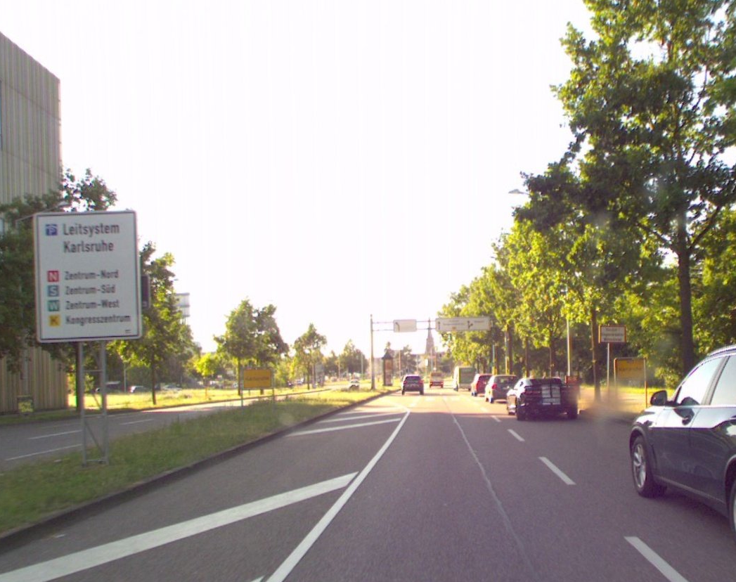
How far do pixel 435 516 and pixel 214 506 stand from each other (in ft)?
9.08

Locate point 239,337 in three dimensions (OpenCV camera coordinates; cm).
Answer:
(-1228, 482, 6874)

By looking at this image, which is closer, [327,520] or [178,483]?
[327,520]

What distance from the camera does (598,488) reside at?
27.4 ft

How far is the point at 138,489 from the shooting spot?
8890 mm

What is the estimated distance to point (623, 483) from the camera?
8657 millimetres

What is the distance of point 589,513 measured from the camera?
22.4ft

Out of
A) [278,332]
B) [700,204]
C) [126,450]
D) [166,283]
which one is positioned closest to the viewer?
[126,450]

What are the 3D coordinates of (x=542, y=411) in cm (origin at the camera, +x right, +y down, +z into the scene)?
(523, 353, 1951)

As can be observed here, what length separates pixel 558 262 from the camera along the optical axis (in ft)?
85.9

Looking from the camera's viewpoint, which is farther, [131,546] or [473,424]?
[473,424]

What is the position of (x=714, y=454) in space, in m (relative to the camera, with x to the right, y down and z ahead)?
(3.04, 1.40, 5.56)

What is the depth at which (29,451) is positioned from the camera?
1674 centimetres

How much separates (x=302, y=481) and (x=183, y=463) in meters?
2.29

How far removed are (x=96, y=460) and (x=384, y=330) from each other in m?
50.9

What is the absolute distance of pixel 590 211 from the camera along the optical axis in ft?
56.3

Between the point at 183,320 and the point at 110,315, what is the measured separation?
4073 centimetres

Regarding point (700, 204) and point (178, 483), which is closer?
point (178, 483)

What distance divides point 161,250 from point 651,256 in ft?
93.7

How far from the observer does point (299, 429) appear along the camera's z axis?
19268 millimetres

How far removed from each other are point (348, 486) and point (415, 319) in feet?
175

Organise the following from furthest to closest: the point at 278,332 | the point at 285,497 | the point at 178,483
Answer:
the point at 278,332 → the point at 178,483 → the point at 285,497

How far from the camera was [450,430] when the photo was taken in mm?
17918
